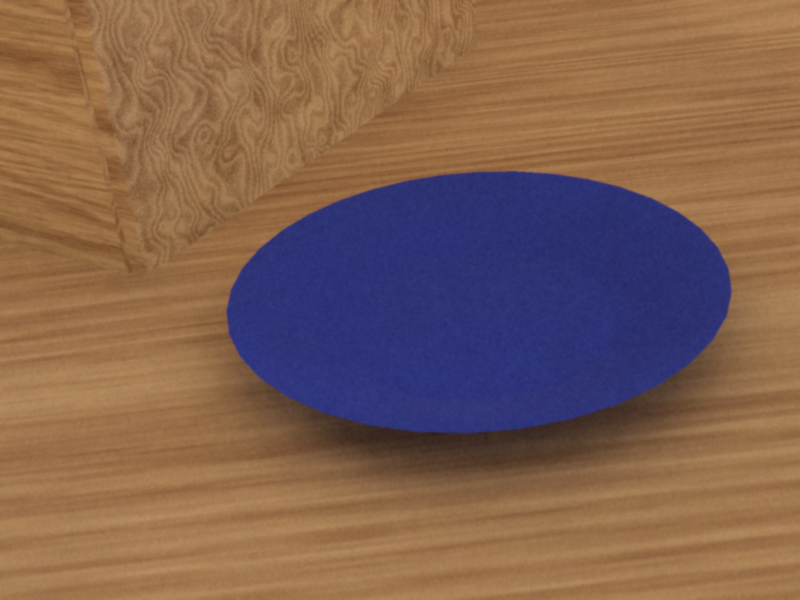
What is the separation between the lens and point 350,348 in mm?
470

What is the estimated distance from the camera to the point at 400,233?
53.4 centimetres

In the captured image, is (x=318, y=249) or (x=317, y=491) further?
(x=318, y=249)

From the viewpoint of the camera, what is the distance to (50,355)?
493mm

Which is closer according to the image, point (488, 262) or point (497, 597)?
point (497, 597)

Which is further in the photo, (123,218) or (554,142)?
(554,142)

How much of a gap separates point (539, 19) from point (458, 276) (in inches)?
13.73

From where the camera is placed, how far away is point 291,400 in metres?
0.450

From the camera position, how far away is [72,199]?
54.1 cm

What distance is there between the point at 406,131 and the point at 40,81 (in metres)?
0.217

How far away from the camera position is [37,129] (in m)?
0.530

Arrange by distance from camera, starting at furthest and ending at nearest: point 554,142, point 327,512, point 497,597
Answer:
point 554,142 > point 327,512 > point 497,597

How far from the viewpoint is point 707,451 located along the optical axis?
40.2cm

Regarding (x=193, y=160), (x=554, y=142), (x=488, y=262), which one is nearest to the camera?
(x=488, y=262)

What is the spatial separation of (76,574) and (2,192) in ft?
0.821

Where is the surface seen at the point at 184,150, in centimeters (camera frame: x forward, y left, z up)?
(54.9, 10.0, 6.9)

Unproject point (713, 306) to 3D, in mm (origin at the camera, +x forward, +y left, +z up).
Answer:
(440, -117, -2)

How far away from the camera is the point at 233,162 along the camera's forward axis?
1.908 ft

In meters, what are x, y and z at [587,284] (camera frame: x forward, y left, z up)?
(0.495, -0.078, 0.006)

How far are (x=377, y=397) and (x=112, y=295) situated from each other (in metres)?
0.162

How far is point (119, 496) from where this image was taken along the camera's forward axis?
16.17 inches

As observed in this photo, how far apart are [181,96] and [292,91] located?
8.4cm
